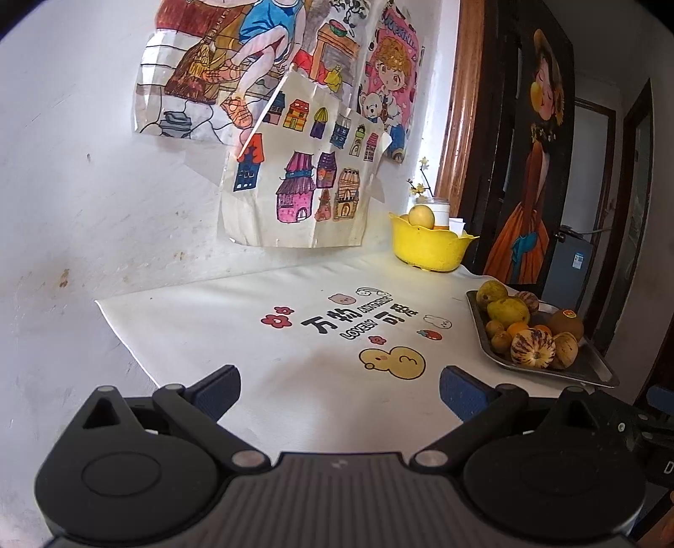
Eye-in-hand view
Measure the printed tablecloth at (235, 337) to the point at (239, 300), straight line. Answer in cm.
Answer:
It's about 8.4 centimetres.
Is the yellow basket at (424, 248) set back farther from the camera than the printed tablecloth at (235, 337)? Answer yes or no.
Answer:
Yes
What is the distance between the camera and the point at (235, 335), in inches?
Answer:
10.7 inches from the camera.
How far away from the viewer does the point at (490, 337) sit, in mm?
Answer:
Maybe 371 millimetres.
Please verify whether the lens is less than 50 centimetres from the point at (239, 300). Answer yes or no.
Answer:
Yes
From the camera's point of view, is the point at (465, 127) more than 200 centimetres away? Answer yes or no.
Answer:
No
